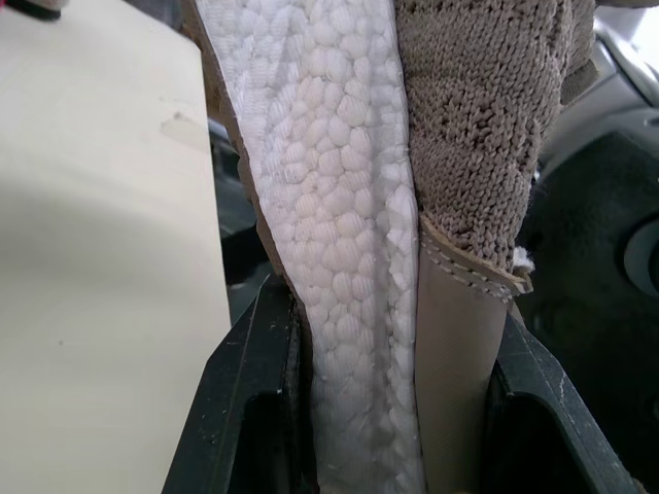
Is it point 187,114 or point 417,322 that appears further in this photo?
point 187,114

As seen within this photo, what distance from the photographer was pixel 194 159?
0.429 m

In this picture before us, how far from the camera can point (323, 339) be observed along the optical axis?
0.064m

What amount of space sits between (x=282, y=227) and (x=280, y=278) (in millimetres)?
12

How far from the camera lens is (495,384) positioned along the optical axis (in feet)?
0.196

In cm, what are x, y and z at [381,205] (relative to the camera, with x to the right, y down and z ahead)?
(0.8, -0.6, 6.1)

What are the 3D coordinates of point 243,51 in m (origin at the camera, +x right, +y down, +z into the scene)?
(-0.015, -0.033, 0.069)

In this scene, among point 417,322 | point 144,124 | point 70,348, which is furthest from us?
point 144,124

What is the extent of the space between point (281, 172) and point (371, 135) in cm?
1.6

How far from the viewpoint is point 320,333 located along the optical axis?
0.212ft

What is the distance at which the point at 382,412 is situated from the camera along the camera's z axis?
0.206ft

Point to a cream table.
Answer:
[93,257]

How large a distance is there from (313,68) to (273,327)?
0.137ft

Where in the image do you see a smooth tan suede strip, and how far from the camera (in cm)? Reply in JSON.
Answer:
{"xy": [453, 361], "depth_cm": 5.8}

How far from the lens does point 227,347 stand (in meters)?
0.063

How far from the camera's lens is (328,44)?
6.3 cm

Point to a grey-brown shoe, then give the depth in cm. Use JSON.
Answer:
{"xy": [412, 257], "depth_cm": 5.9}

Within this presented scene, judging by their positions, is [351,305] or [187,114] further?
[187,114]

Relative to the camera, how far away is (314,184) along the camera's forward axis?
64mm
